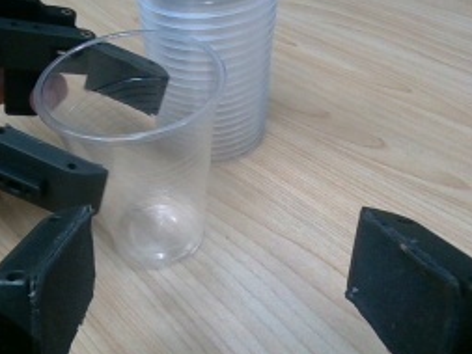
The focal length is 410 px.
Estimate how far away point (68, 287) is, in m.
0.084
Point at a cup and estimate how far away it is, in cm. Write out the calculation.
Position in the image: (124, 97)
Opposite edges: (102, 37), (204, 225)
Span in the image = sqrt((204 - 102)^2 + (225 - 37)^2) = 214 px
True span: about 9.9 cm
Distance from the camera = focal length * true span / span in the image = 410 * 9.9 / 214 = 19.0 cm
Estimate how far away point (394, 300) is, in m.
0.082
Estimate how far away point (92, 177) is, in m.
0.134
